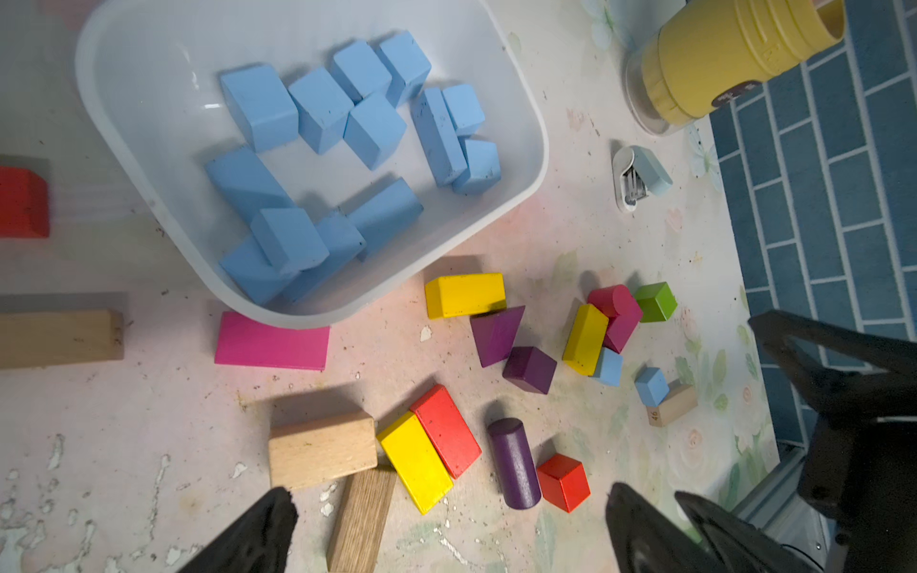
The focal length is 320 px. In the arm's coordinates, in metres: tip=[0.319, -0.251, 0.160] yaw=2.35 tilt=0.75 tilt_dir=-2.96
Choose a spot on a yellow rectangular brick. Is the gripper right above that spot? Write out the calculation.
Yellow rectangular brick: pixel (406, 442)
Going straight down, the gripper lands at: (360, 418)
Offset right in the picture ≈ 0.035 m
Offset up in the picture ≈ -0.020 m
Picture right, in the arm's axes = (cos(yaw), sin(yaw)) = (cos(2.35), sin(2.35)) = (-0.703, 0.711)
Picture up, in the arm's axes = (-sin(yaw), cos(yaw)) = (-0.711, -0.703)
Move = offset right · picture right + offset up · picture up = 0.035 · (-0.703, 0.711) + (-0.020) · (-0.711, -0.703) = (-0.010, 0.039) m
Target = tip + move = (0.319, -0.251) + (-0.010, 0.039) = (0.309, -0.212) m
Length of the move = √((-0.010)² + 0.039²) = 0.040 m
Lined up (within 0.02 m)? 0.040 ≥ 0.02, so no
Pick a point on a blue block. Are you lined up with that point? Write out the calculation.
Blue block: pixel (262, 108)
Going straight down, the gripper lands at: (360, 418)
Offset right in the picture ≈ -0.063 m
Offset up in the picture ≈ 0.171 m
Picture right, in the arm's axes = (cos(yaw), sin(yaw)) = (cos(2.35), sin(2.35)) = (-0.703, 0.711)
Picture up, in the arm's axes = (-sin(yaw), cos(yaw)) = (-0.711, -0.703)
Move = offset right · picture right + offset up · picture up = -0.063 · (-0.703, 0.711) + 0.171 · (-0.711, -0.703) = (-0.077, -0.165) m
Target = tip + move = (0.319, -0.251) + (-0.077, -0.165) = (0.242, -0.416) m
Length of the move = √((-0.077)² + (-0.165)²) = 0.182 m
Lined up (within 0.02 m)? 0.182 ≥ 0.02, so no
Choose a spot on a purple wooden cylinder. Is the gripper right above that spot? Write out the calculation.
Purple wooden cylinder: pixel (514, 460)
Going straight down, the gripper lands at: (360, 418)
Offset right in the picture ≈ 0.118 m
Offset up in the picture ≈ -0.040 m
Picture right, in the arm's axes = (cos(yaw), sin(yaw)) = (cos(2.35), sin(2.35)) = (-0.703, 0.711)
Picture up, in the arm's axes = (-sin(yaw), cos(yaw)) = (-0.711, -0.703)
Move = offset right · picture right + offset up · picture up = 0.118 · (-0.703, 0.711) + (-0.040) · (-0.711, -0.703) = (-0.055, 0.112) m
Target = tip + move = (0.319, -0.251) + (-0.055, 0.112) = (0.264, -0.139) m
Length of the move = √((-0.055)² + 0.112²) = 0.125 m
Lined up (within 0.02 m)? 0.125 ≥ 0.02, so no
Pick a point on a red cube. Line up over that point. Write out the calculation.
Red cube: pixel (561, 472)
Going straight down, the gripper lands at: (360, 418)
Offset right in the picture ≈ 0.171 m
Offset up in the picture ≈ -0.058 m
Picture right, in the arm's axes = (cos(yaw), sin(yaw)) = (cos(2.35), sin(2.35)) = (-0.703, 0.711)
Picture up, in the arm's axes = (-sin(yaw), cos(yaw)) = (-0.711, -0.703)
Move = offset right · picture right + offset up · picture up = 0.171 · (-0.703, 0.711) + (-0.058) · (-0.711, -0.703) = (-0.079, 0.162) m
Target = tip + move = (0.319, -0.251) + (-0.079, 0.162) = (0.240, -0.089) m
Length of the move = √((-0.079)² + 0.162²) = 0.180 m
Lined up before moving (within 0.02 m)? 0.180 ≥ 0.02, so no
